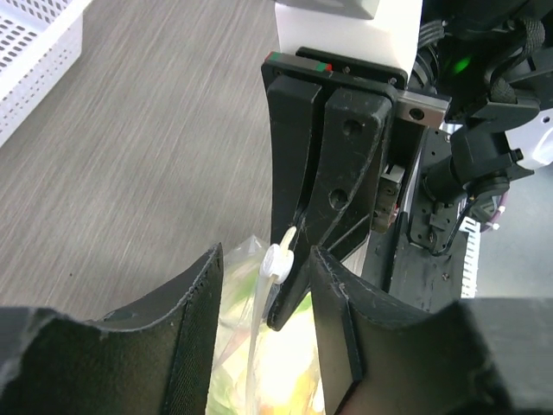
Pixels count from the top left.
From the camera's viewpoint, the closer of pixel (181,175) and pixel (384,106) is pixel (384,106).
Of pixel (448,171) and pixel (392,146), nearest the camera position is pixel (392,146).
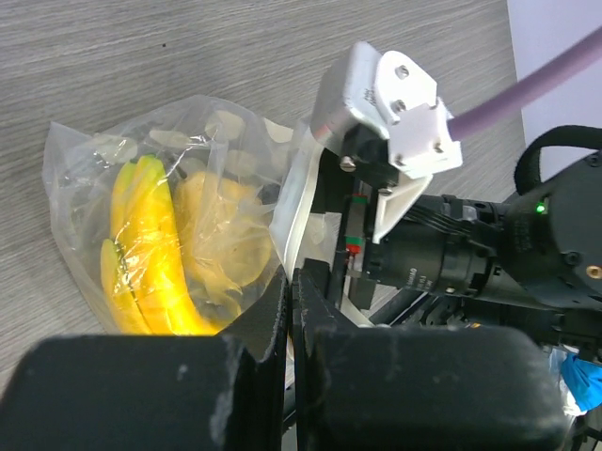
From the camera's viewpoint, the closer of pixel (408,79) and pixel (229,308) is pixel (408,79).
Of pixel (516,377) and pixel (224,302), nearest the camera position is pixel (516,377).
